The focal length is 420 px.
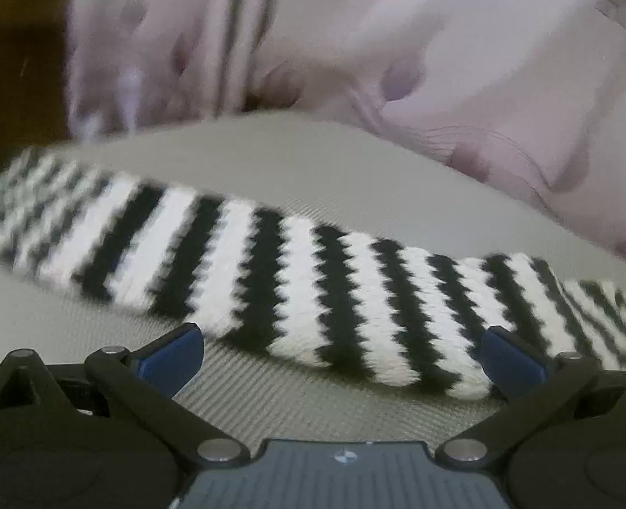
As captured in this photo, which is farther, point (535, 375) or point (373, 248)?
point (373, 248)

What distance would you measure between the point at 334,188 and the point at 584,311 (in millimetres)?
219

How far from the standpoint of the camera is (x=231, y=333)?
173 mm

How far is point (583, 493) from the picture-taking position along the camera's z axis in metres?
0.045

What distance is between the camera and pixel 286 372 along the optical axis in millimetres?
167

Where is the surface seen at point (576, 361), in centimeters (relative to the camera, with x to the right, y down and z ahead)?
(6.2, 2.7, 8.4)

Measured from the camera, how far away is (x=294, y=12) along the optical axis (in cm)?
45.7

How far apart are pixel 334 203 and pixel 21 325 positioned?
9.15 inches

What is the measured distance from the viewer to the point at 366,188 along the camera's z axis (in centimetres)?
35.8

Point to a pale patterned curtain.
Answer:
(461,21)

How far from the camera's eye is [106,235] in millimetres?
201

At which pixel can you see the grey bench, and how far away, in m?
(293, 156), 0.377 m

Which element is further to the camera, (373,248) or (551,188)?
(551,188)

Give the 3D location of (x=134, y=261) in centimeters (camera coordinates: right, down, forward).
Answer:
(-8.7, 0.4, 19.2)

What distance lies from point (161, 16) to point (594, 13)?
2.064 ft

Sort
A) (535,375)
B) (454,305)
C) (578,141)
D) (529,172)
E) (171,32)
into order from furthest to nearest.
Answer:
(171,32), (529,172), (578,141), (454,305), (535,375)

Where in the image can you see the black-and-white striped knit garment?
[293, 269]

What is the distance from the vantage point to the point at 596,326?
0.245 meters

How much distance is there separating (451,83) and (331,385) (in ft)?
1.387

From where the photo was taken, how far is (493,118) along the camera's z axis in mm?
449
